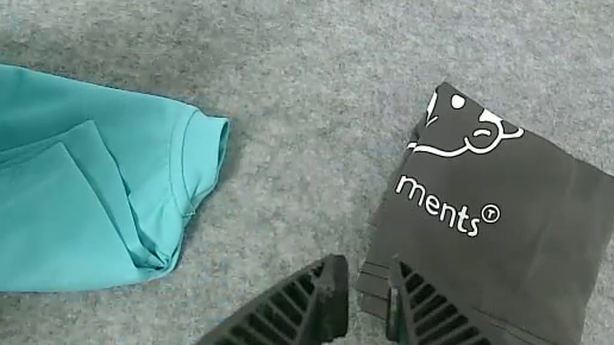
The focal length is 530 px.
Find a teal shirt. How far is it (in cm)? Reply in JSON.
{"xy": [104, 171], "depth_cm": 31.4}
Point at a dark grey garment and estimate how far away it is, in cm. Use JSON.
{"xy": [500, 217], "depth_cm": 36.1}
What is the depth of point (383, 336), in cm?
33.5
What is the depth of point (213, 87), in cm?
36.0
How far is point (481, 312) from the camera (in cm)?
33.6
